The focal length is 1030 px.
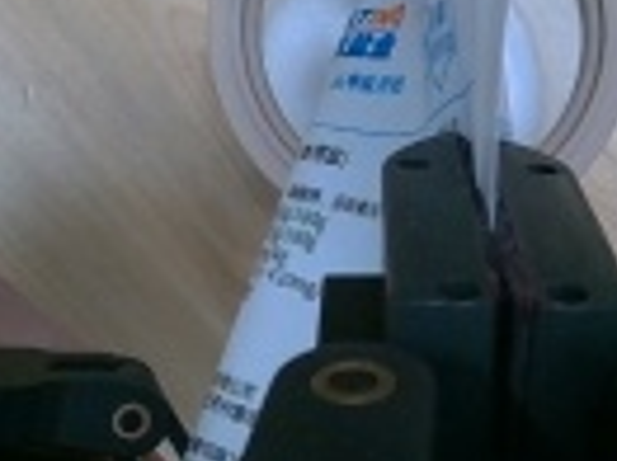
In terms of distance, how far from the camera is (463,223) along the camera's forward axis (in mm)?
95

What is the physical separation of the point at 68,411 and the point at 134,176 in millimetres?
150

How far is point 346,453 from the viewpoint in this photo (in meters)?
0.067

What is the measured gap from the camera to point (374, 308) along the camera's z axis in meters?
0.094

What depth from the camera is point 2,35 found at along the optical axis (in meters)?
0.282

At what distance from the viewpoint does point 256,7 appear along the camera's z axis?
0.618 feet

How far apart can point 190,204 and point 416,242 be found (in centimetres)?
19.3

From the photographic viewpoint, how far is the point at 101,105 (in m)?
0.281

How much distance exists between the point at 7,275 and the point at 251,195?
0.069 metres

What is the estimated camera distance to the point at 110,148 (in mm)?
281

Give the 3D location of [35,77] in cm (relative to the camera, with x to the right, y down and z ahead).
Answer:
(-7.3, -4.2, 28.2)

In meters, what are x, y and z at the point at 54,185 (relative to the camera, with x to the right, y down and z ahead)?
(-0.068, -0.012, 0.282)

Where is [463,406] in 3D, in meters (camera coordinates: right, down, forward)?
(0.013, 0.015, 0.084)

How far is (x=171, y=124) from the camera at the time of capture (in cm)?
28.1

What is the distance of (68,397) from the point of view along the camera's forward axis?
0.450ft
